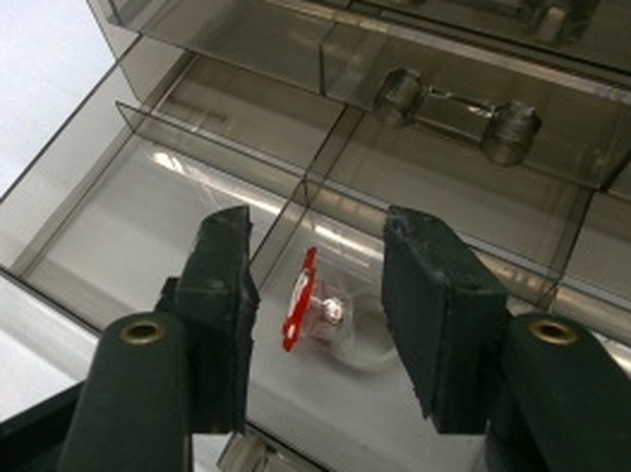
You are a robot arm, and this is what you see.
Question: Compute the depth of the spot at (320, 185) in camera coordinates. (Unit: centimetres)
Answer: 17.2 centimetres

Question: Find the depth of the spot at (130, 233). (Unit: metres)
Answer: 0.168 metres

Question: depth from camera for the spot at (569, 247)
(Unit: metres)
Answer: 0.155 metres

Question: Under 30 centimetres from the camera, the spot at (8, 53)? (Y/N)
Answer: Y

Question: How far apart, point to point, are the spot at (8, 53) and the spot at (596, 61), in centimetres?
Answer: 22.6 centimetres

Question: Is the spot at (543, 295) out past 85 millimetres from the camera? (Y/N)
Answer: Y

